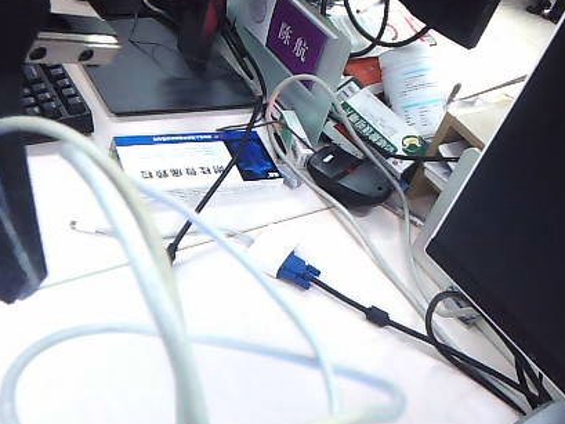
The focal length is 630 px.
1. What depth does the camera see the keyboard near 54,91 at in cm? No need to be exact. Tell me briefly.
75 cm from the camera.
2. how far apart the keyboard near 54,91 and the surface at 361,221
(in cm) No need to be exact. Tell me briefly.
Just about 40 cm.
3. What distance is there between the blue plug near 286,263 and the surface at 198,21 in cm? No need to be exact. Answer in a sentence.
It comes to 41 cm.
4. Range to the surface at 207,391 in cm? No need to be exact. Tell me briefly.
Roughly 55 cm.
